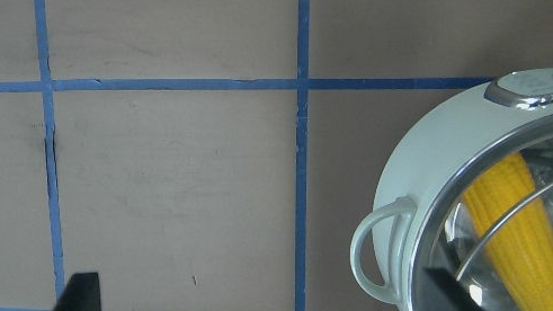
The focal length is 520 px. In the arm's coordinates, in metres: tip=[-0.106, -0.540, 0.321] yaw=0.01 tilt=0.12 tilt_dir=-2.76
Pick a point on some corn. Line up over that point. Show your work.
Corn: pixel (523, 251)
Spot straight below the gripper: (268, 106)
Error right in the picture ~ 0.185 m
Error up in the picture ~ -0.088 m
Picture right, in the arm's axes = (cos(yaw), sin(yaw)) = (cos(0.01), sin(0.01)) = (1.000, 0.010)
Picture up, in the arm's axes = (-sin(yaw), cos(yaw)) = (-0.010, 1.000)
Move = error right * picture right + error up * picture up = 0.185 * (1.000, 0.010) + (-0.088) * (-0.010, 1.000) = (0.186, -0.086) m
Target = tip + move = (-0.106, -0.540) + (0.186, -0.086) = (0.080, -0.626) m
Distance to move = sqrt(0.186**2 + (-0.086)**2) = 0.205 m
Lined up already (within 0.02 m)? 0.205 >= 0.02, so no
